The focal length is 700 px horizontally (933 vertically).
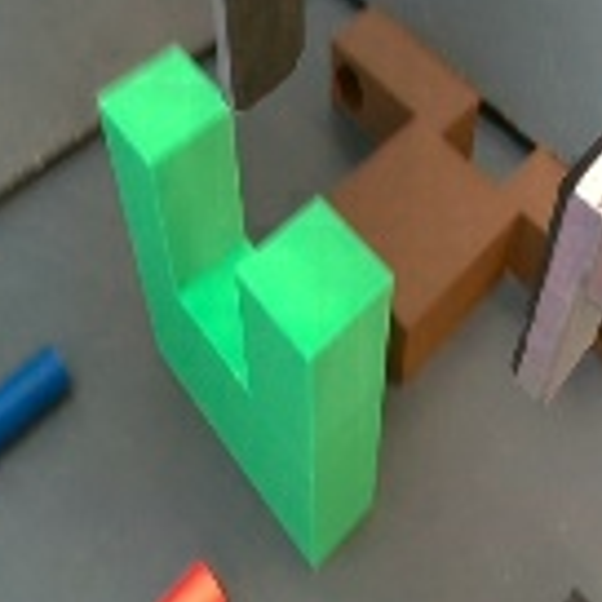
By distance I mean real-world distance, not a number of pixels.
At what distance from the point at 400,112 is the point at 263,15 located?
0.652 feet

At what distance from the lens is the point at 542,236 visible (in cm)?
28.7

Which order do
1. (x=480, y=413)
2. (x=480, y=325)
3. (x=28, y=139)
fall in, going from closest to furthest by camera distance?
(x=480, y=413) < (x=480, y=325) < (x=28, y=139)

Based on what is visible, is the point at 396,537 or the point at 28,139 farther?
the point at 28,139

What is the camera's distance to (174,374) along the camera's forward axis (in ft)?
0.960

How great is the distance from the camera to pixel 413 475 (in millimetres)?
266

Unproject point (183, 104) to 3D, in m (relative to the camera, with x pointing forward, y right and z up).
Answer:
(0.219, -0.036, 0.046)

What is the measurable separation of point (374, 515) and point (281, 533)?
3.5 centimetres

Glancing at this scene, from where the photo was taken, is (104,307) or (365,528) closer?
(365,528)

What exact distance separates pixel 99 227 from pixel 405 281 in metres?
0.150

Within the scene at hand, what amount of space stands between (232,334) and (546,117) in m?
0.192

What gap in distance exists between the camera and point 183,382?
28.7cm

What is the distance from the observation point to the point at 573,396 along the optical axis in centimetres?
28.0

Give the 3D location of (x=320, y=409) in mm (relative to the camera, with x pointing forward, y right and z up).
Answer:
(190, 6, -22)

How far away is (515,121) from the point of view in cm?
34.8

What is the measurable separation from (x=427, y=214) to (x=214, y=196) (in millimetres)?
99

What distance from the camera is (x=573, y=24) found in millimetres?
319

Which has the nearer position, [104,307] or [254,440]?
[254,440]

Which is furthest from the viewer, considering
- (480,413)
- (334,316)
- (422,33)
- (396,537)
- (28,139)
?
(422,33)

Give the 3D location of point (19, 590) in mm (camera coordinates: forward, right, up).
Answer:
(250, -100, -78)

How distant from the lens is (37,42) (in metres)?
0.344

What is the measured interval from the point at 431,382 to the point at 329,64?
6.47 inches

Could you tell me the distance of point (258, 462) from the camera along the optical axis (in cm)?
24.8
